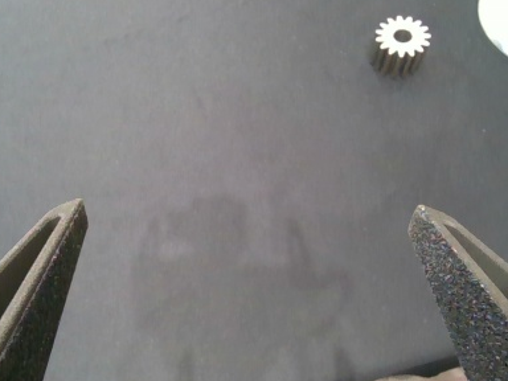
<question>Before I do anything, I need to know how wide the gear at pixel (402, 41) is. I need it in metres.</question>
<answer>Roughly 0.038 metres.</answer>
